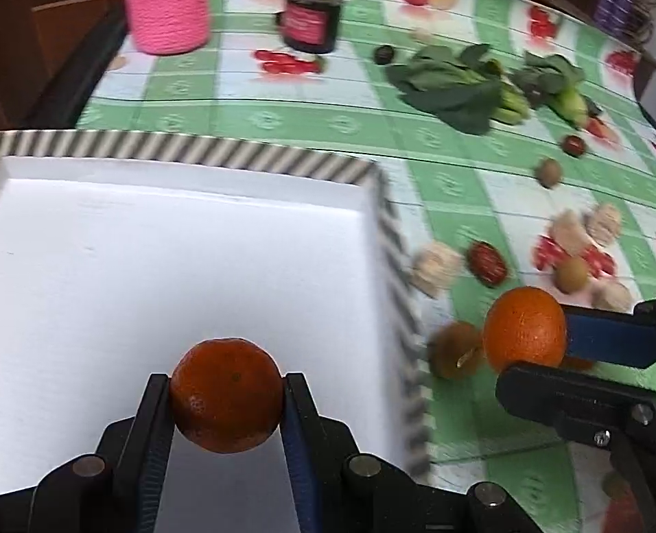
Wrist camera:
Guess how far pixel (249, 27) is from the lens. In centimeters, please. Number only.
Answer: 40
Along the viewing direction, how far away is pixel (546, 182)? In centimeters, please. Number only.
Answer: 31
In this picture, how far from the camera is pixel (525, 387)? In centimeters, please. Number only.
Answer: 12
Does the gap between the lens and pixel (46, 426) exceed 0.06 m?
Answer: yes
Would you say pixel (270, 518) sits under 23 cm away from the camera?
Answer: yes
